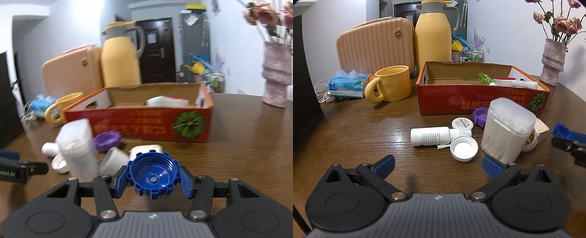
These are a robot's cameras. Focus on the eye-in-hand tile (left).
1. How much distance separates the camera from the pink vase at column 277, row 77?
37 cm
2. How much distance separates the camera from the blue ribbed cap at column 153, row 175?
14 cm
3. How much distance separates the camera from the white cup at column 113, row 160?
19 cm
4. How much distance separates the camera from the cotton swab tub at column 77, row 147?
17 cm
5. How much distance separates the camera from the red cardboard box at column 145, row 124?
28 cm
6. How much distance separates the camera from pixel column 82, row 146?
17 cm
